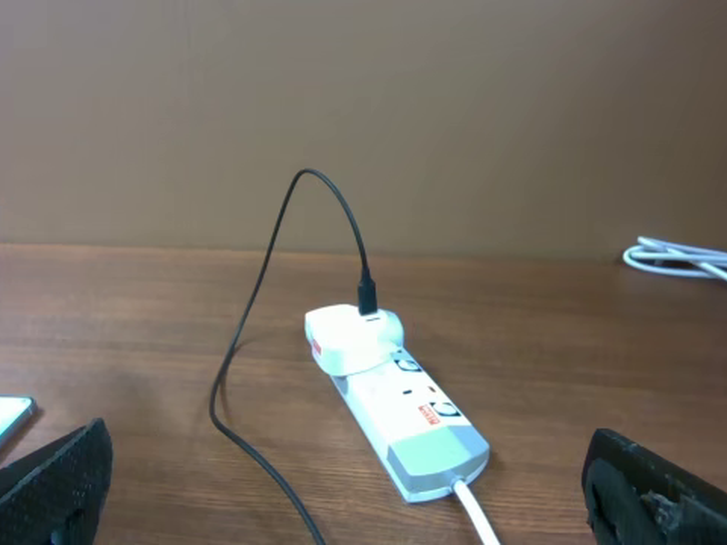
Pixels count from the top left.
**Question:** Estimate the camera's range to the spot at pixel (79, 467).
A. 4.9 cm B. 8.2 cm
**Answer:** B. 8.2 cm

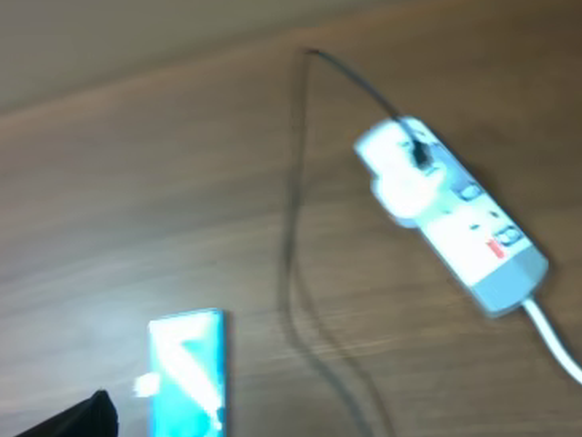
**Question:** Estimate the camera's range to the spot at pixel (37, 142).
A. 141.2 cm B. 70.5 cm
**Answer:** B. 70.5 cm

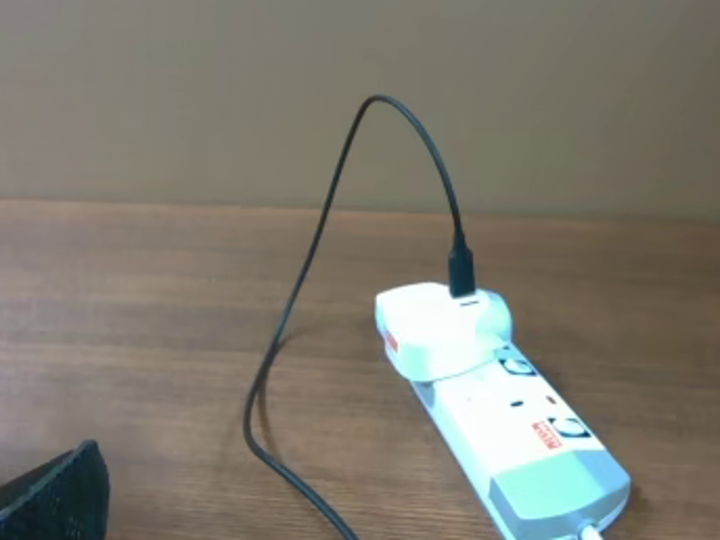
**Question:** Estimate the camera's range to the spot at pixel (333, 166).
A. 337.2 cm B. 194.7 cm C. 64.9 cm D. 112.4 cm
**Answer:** C. 64.9 cm

